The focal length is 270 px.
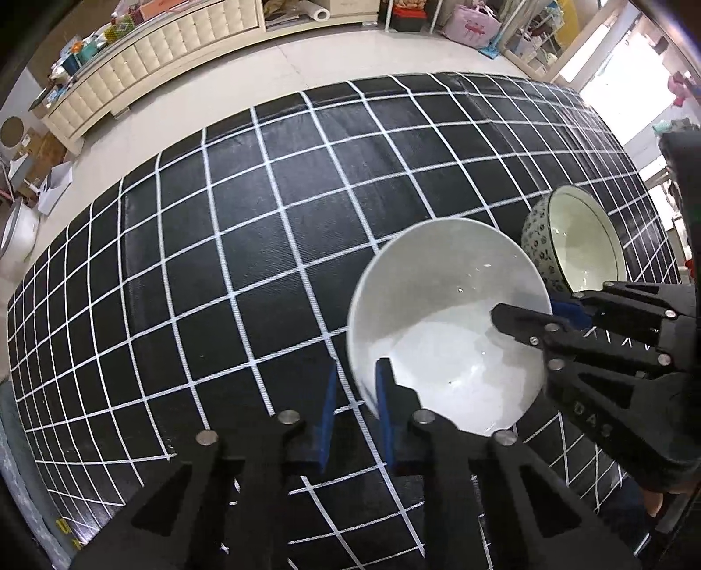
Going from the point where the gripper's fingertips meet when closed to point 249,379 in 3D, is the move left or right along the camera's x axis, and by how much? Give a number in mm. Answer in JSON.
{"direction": "left", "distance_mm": 67}

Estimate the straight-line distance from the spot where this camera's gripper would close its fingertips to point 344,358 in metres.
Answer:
0.03

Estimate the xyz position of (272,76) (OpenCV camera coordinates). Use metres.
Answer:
(-0.092, -0.244, 0.217)

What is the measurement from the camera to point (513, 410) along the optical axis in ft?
0.37

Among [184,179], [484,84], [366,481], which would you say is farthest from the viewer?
[484,84]

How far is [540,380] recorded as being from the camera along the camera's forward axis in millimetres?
110

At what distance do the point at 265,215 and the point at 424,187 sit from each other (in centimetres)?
12.0

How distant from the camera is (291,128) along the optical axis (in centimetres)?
19.3

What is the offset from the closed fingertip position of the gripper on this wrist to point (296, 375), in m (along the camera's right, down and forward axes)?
(-0.036, 0.015, 0.028)

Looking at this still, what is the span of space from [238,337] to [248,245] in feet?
0.20

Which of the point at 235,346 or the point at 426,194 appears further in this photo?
the point at 426,194

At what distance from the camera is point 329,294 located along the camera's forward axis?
0.556 ft

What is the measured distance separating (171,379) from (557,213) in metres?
0.32

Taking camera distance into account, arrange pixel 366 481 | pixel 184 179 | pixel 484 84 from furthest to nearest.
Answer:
1. pixel 484 84
2. pixel 184 179
3. pixel 366 481

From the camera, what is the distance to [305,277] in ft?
0.56

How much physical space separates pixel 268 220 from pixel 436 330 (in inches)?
5.27

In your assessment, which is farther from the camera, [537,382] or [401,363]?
[401,363]

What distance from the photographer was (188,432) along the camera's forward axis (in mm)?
144

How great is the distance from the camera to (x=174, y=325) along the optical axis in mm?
158

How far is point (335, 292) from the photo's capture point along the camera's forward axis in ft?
0.56

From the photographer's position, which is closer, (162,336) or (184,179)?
(162,336)

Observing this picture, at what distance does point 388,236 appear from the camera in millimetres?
180

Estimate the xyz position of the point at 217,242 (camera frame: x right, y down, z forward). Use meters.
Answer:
(-0.098, -0.037, 0.171)

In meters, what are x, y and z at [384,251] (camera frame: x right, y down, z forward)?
(0.013, -0.019, 0.115)

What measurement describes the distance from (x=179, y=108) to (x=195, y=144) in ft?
0.32

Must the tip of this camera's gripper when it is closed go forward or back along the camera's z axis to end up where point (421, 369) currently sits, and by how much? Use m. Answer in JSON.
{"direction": "forward", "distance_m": 0.023}

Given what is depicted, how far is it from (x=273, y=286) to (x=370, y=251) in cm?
6.8
